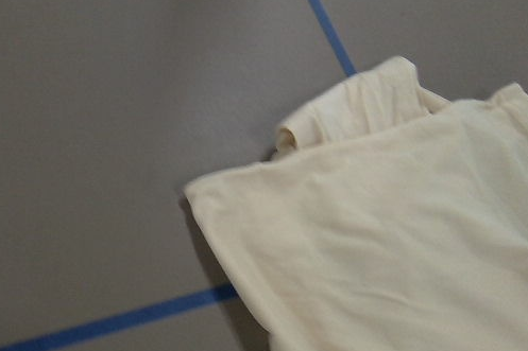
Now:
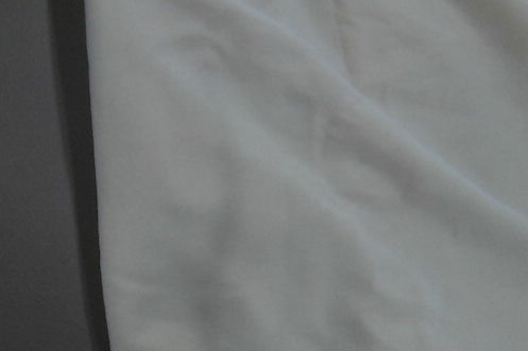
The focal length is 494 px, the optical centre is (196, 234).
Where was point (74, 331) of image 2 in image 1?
out of view
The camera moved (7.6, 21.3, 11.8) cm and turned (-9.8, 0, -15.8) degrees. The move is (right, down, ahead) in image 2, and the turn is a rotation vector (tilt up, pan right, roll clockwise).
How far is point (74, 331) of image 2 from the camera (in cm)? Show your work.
Match in image 1: out of view, so can't triangulate
Depth ≈ 15.2 cm
